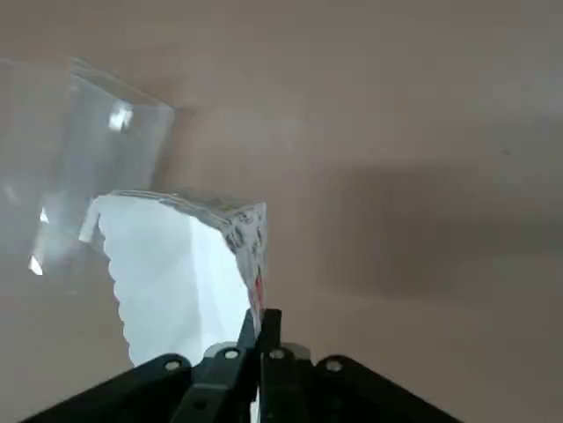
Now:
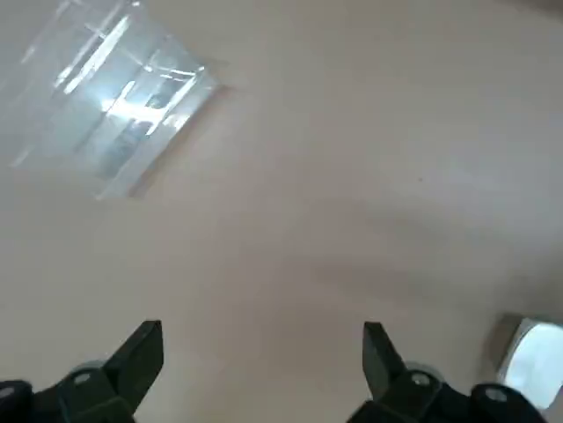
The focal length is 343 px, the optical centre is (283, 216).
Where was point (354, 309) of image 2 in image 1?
[437, 369]
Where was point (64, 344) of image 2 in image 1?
out of view
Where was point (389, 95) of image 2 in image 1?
[407, 33]
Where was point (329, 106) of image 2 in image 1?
[317, 83]
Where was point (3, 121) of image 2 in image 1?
out of view
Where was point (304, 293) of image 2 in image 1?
[356, 354]
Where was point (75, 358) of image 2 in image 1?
out of view
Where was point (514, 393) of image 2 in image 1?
on the gripper
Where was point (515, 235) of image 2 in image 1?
out of view
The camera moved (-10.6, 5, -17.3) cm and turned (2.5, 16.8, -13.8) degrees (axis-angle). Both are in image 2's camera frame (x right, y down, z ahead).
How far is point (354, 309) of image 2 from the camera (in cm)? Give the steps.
Same point in image 1: (437, 369)
Lens distortion: small
With the camera's turn undone = (437, 369) rotated by (-2.5, -16.8, 13.8) degrees = (291, 396)
Shift in y = 396 - 309 = 87 px
Pixels from centre = 396 - 216 = 180 px
Depth = (focal length * move down - pixels from centre * move ahead) / shift = (343 * 5 - 180 * (-17.3)) / 87 = (1715 - (-3114)) / 87 = 4829 / 87 = 55.5 cm
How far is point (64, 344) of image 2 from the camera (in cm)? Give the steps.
Same point in image 1: out of view, so can't triangulate
Depth ≈ 58.6 cm
